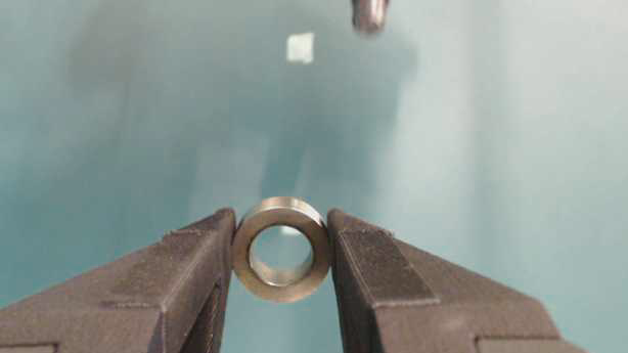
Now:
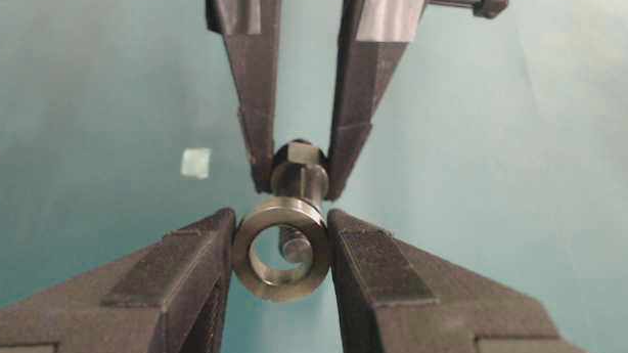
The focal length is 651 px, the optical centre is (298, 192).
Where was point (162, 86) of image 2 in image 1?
out of view
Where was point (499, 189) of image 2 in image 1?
[592, 48]
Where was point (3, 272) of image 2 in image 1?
[146, 145]
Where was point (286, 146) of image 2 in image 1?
moved
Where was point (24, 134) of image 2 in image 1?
[147, 26]
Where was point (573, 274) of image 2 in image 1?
out of view
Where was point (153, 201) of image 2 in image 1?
[267, 77]
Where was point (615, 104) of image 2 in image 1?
out of view
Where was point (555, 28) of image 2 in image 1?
out of view
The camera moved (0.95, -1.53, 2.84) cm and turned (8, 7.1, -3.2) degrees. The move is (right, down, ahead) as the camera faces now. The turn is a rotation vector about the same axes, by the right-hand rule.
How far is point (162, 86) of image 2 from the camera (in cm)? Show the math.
Match in image 1: out of view, so can't triangulate
Depth by eye ≈ 28.2 cm
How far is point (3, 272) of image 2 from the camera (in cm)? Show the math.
Match in image 1: (146, 145)
Lens distortion: small
Without the rotation = (146, 145) rotated by (-8, -7.1, 3.2) degrees = (59, 225)
Parallax in x = 59 - 3 = 56 px
Pixels from centre = 59 - 298 = -239 px
Depth = (focal length · move right - pixels from centre · move ahead) / parallax = (651 · 0.95 - (-239) · 2.84) / 56 = (618.45 - (-678.76)) / 56 = 1297.21 / 56 = 23.2 cm
